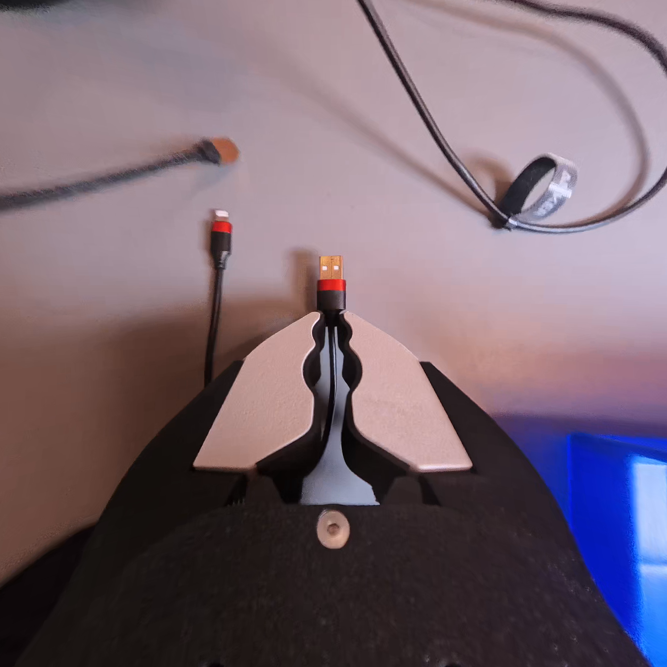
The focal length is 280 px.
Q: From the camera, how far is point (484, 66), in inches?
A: 6.5 in.
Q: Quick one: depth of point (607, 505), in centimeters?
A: 10.5 cm.
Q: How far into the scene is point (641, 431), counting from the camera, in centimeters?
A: 14.7 cm.
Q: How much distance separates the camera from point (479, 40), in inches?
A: 6.5 in.
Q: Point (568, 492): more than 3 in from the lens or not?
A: Yes.
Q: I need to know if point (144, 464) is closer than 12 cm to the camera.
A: Yes.
